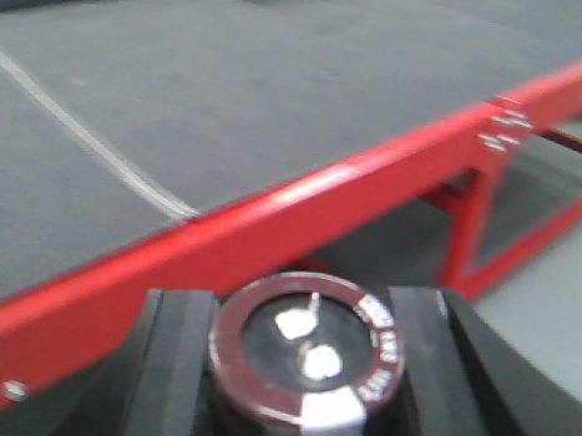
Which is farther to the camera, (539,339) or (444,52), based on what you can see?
(539,339)

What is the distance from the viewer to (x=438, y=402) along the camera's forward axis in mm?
83

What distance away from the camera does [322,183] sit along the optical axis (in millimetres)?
727

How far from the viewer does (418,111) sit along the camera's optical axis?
90.5 centimetres

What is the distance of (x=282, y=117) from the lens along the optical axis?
2.785 feet

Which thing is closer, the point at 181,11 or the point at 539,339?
the point at 181,11

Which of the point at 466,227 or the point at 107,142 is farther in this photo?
the point at 466,227

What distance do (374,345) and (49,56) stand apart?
1005mm

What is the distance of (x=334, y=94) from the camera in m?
0.922

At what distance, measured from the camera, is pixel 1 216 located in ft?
2.059

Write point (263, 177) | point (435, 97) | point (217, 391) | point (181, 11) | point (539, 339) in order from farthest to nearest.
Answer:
point (539, 339) → point (181, 11) → point (435, 97) → point (263, 177) → point (217, 391)

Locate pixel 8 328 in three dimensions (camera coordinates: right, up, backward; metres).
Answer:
(-0.228, -0.088, -0.512)

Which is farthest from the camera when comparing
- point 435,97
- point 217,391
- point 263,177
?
point 435,97

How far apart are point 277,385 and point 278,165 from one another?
26.23 inches

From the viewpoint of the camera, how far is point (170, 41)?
3.480ft

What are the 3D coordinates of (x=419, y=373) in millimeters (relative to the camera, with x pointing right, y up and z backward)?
(18, -22, -89)

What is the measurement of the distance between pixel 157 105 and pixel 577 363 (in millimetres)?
1929

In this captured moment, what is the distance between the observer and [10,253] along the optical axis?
1.901ft

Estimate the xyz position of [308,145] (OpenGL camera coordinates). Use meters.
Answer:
(0.023, 0.095, -0.797)

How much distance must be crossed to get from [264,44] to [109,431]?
3.469 ft

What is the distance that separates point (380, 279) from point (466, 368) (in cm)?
248.6

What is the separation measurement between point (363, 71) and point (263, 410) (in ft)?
3.179

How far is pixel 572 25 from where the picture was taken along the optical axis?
138.9 centimetres
